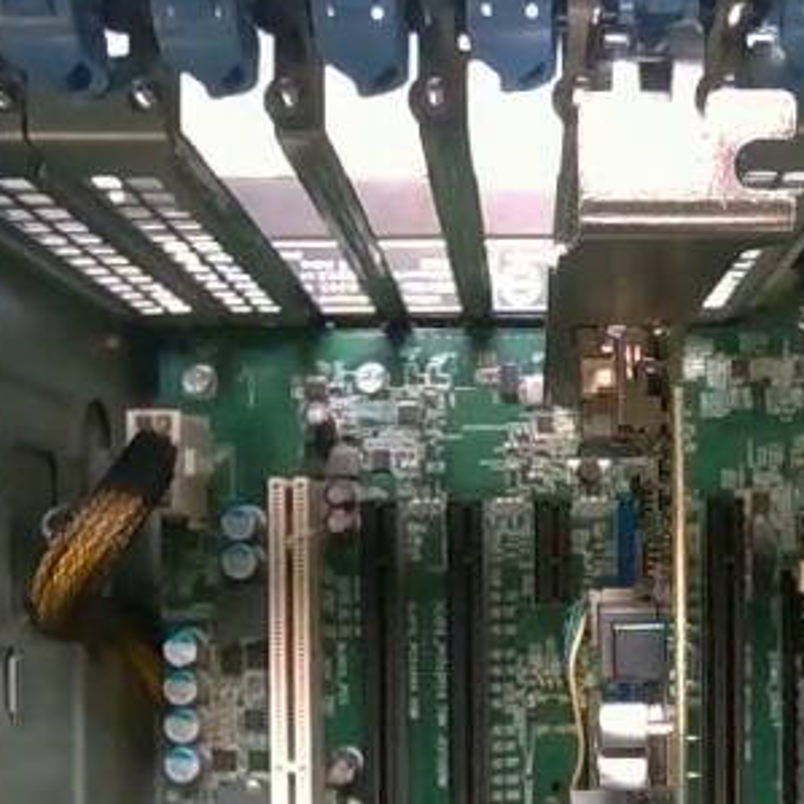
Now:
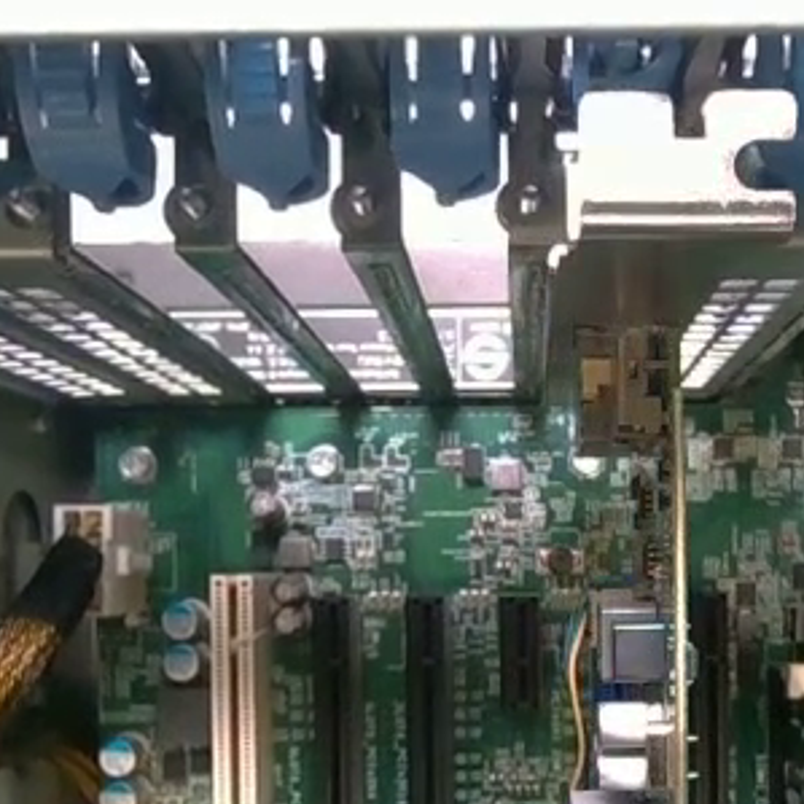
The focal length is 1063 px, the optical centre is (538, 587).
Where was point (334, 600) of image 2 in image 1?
[381, 504]
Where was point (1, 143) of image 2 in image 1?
[124, 40]
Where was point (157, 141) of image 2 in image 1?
[260, 36]
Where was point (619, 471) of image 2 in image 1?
hidden
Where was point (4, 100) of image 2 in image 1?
out of view
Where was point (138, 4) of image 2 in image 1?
out of view
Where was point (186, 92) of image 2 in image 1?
out of view
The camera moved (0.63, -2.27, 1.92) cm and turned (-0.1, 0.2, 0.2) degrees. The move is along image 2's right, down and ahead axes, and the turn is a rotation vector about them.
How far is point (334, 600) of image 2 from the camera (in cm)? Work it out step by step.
In image 1: (381, 504)
Lens distortion: small
With the camera's turn undone = (381, 504) rotated by (0.1, -0.2, -0.2) degrees = (377, 503)
Disparity in y = 503 - 600 = -97 px
Pixels from centre = 503 - 587 = -84 px
Depth = (focal length * move down - pixels from centre * move ahead) / disparity = (1063 * (-2.27) - (-84) * 1.92) / (-97) = (-2413.01 - (-161.28)) / (-97) = -2251.73 / (-97) = 23.2 cm
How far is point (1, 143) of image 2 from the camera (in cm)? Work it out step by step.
In image 1: (124, 40)
Lens distortion: small
With the camera's turn undone = (124, 40) rotated by (0.1, -0.2, -0.2) degrees = (117, 38)
Disparity in x = 117 - 1 = 116 px
Pixels from centre = 117 - 538 = -421 px
Depth = (focal length * move right - pixels from centre * move ahead) / disparity = (1063 * 0.63 - (-421) * 1.92) / 116 = (669.69 - (-808.32)) / 116 = 1478.01 / 116 = 12.7 cm
